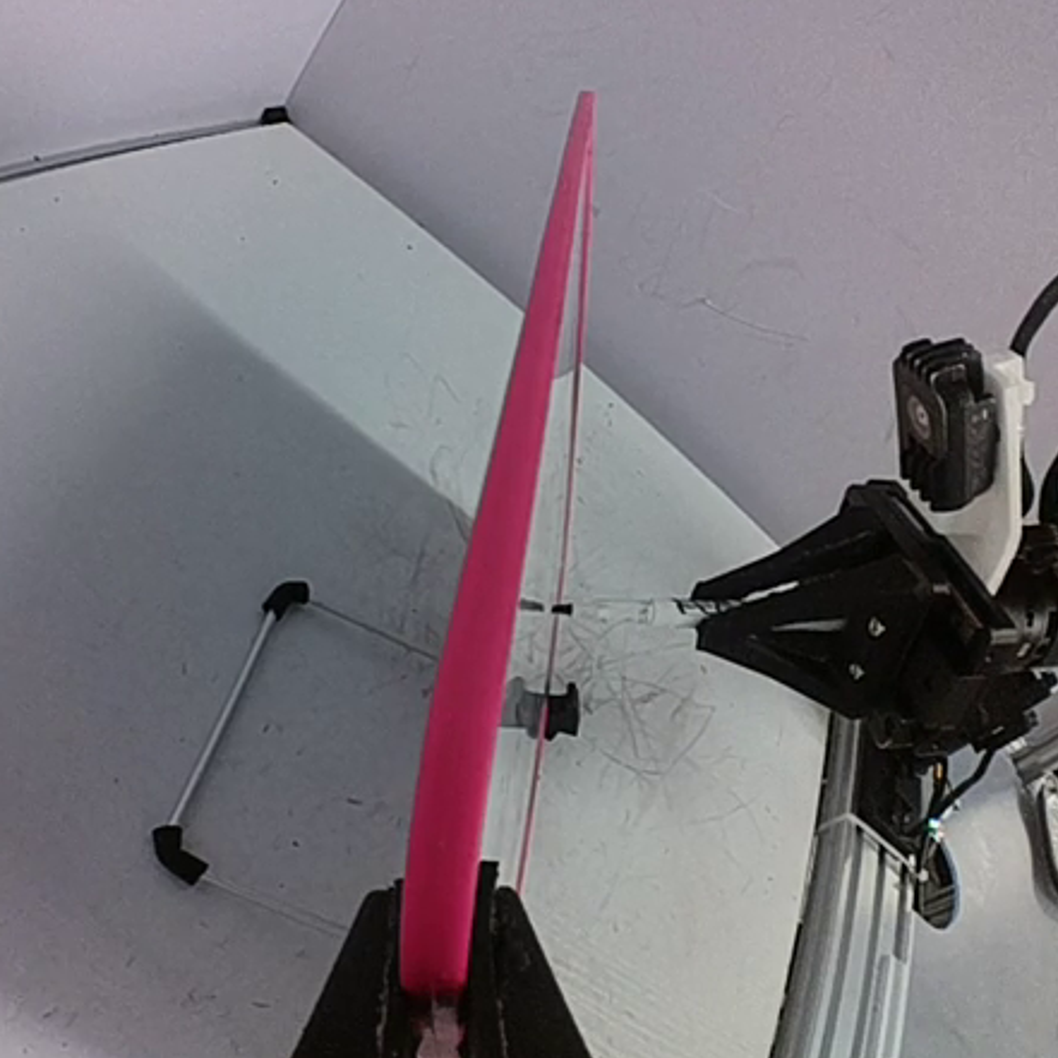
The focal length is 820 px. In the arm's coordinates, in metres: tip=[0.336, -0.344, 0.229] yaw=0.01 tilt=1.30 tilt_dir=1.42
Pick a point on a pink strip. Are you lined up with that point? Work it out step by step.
Pink strip: at (476, 658)
Where the gripper would land if lowered vertically: (129, 1052)
Offset right in the image ≈ -0.018 m (measured parallel to the ground, though from here the point appears right of the landing spot)
Offset up in the image ≈ 0.011 m
Image right, in the arm's axes = (cos(yaw), sin(yaw)) = (cos(0.01), sin(0.01)) = (1.000, 0.010)
Image up, in the arm's axes = (-sin(yaw), cos(yaw)) = (-0.010, 1.000)
Move = offset right * image right + offset up * image up = -0.018 * (1.000, 0.010) + 0.011 * (-0.010, 1.000) = (-0.018, 0.011) m
New position = tip + move = (0.336, -0.344) + (-0.018, 0.011) = (0.318, -0.333) m
Length of the move = sqrt((-0.018)^2 + 0.011^2) = 0.021 m
Lined up (within 0.02 m)? 0.021 >= 0.02, so no
